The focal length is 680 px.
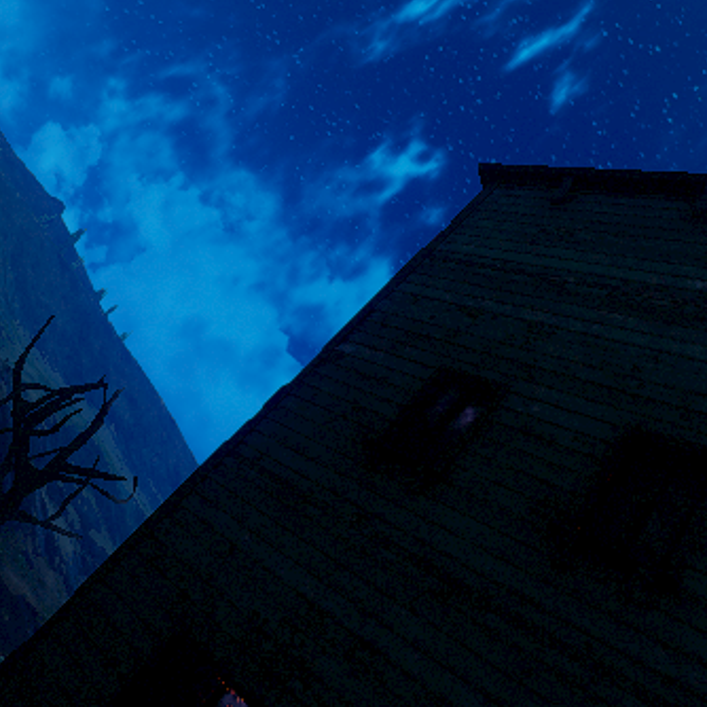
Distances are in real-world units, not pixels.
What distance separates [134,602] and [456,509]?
10.5 feet

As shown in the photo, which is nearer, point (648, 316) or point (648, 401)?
point (648, 401)

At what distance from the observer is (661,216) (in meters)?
8.90

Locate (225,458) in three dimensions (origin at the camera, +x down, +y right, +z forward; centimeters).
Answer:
(118, -151, 779)

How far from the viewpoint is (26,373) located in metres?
52.0

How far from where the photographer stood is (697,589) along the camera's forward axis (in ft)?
18.0

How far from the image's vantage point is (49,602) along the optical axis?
28.8m

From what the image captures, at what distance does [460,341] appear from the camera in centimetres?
819

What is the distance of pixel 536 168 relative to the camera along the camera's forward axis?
1024 centimetres

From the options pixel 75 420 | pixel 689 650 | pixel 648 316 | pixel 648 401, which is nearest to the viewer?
pixel 689 650

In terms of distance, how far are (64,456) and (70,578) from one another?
27.0 metres

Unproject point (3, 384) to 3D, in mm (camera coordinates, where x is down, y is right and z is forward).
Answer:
(1601, -18168, 33100)

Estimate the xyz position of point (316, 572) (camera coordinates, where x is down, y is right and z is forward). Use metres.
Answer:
(1.95, -0.38, 6.36)

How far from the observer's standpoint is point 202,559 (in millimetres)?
6792

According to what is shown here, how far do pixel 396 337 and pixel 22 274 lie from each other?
75.7m

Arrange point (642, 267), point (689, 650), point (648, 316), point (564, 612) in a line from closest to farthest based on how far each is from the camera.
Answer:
1. point (689, 650)
2. point (564, 612)
3. point (648, 316)
4. point (642, 267)

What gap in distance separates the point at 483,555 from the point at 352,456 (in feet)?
5.70

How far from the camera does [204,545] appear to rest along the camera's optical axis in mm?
6946

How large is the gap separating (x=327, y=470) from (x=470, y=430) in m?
1.52

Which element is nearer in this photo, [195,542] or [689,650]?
[689,650]

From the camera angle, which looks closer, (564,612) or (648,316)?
(564,612)

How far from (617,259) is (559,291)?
31.9 inches

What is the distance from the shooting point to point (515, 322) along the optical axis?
8.20 meters
